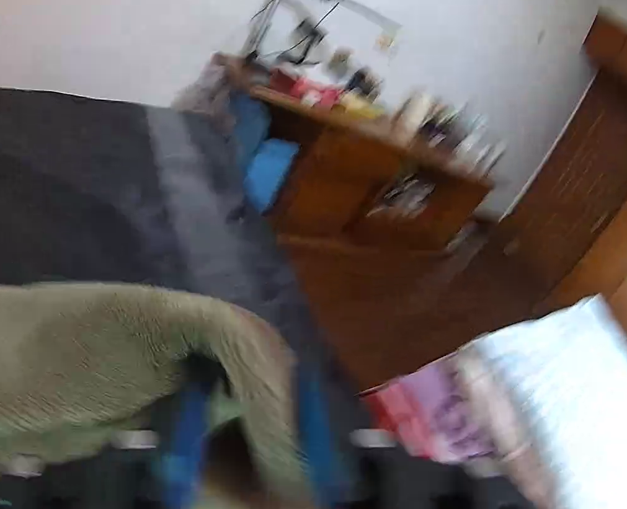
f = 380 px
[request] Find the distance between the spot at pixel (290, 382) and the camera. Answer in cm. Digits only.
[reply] 10.0
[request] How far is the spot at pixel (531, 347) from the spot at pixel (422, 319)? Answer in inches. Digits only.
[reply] 42.2
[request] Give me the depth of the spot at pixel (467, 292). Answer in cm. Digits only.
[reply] 216.7
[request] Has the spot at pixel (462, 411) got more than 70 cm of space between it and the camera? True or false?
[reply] False.
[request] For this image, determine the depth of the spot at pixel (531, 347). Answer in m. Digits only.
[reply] 0.661
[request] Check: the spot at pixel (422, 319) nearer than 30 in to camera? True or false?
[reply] False.
